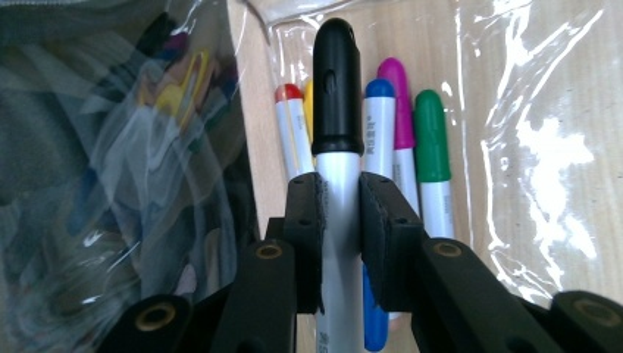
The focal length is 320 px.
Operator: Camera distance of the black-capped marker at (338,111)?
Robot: 4.3in.
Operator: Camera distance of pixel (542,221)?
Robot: 6.7in.
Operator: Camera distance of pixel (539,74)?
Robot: 6.4in.
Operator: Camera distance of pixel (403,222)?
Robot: 3.0in.
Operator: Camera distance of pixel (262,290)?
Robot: 2.4in.
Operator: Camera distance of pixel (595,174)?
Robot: 6.4in.
